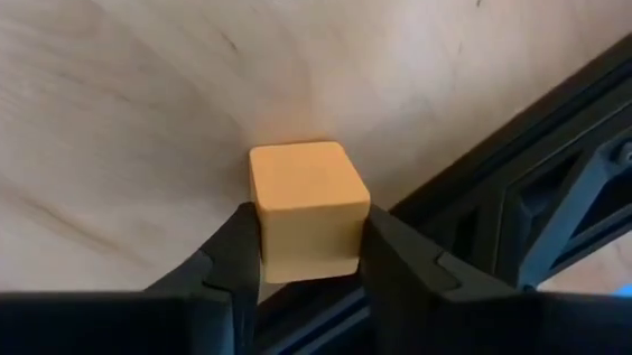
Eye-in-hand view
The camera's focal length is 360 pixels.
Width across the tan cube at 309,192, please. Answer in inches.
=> 1.1 inches
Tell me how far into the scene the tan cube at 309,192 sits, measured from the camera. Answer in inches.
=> 3.7 inches
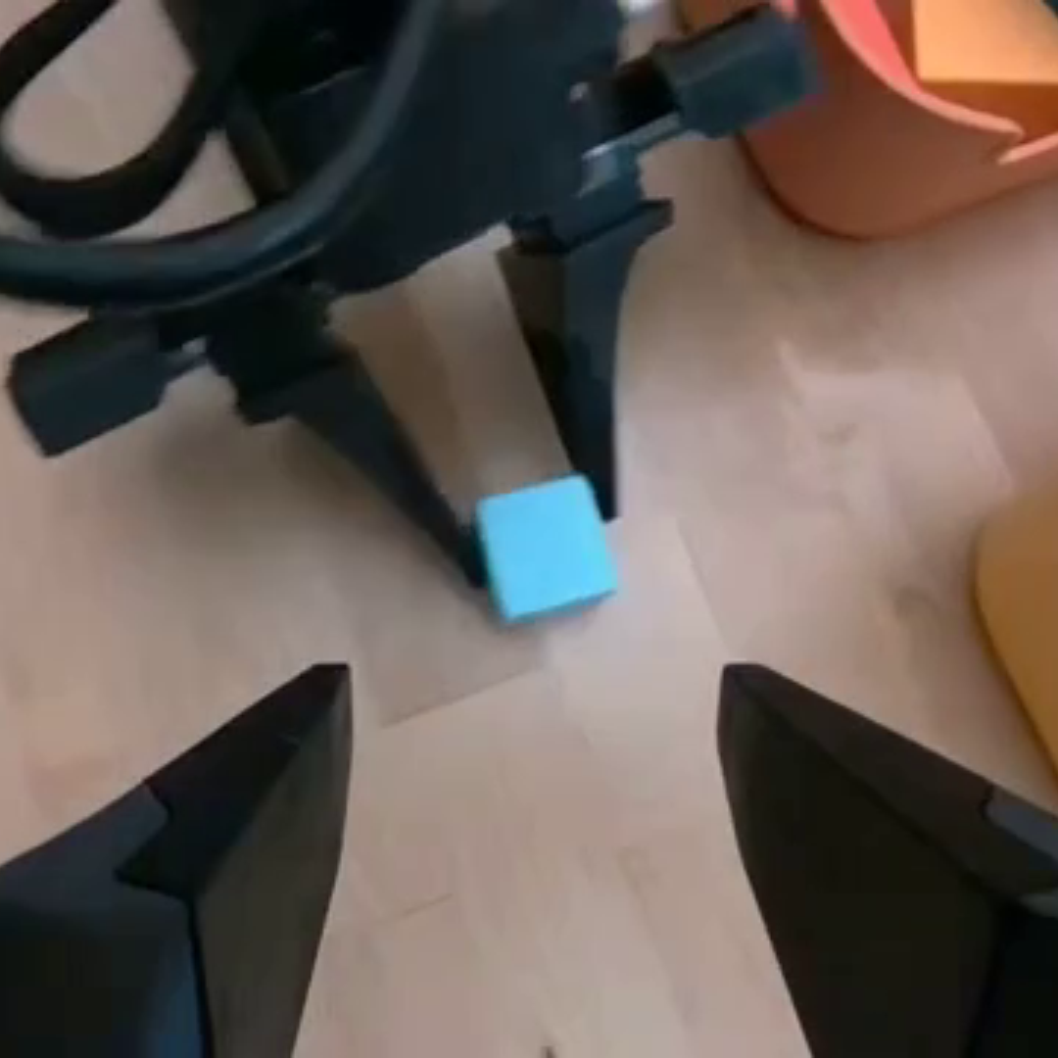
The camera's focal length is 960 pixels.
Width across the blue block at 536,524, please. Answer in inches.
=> 1.2 inches
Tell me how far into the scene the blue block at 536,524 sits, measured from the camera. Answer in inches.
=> 9.2 inches
